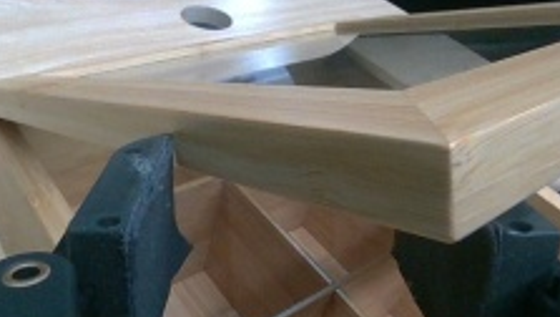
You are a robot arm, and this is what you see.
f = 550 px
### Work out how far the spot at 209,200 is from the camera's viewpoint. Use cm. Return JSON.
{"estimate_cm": 23.8}

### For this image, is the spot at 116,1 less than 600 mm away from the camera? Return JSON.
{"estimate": true}

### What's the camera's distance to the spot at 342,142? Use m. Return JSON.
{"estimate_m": 0.083}

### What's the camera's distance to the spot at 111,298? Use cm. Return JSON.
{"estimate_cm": 7.3}

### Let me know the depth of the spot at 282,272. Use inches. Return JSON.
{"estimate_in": 8.8}

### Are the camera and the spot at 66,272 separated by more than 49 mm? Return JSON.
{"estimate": true}

